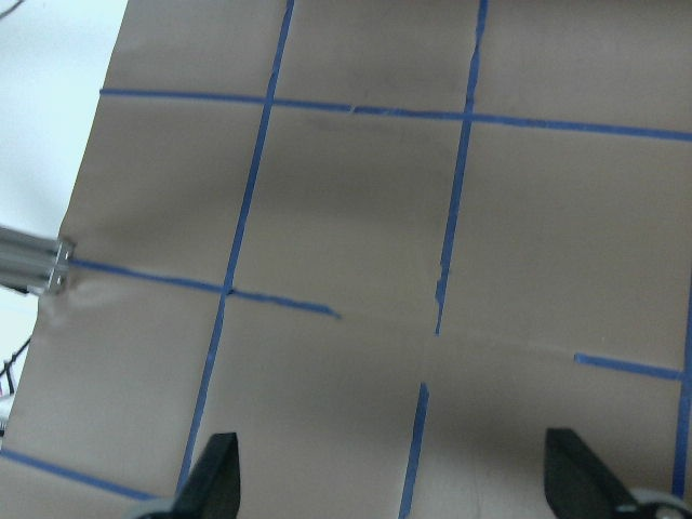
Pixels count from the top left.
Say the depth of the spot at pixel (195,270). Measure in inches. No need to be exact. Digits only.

23

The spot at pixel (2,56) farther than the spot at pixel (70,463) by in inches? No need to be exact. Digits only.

9

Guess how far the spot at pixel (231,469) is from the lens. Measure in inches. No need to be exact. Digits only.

5

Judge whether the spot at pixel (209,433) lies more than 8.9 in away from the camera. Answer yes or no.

Yes

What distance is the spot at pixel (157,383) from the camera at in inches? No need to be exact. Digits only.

22

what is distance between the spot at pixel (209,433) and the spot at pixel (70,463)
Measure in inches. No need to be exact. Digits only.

7

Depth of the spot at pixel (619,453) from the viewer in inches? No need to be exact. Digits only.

18

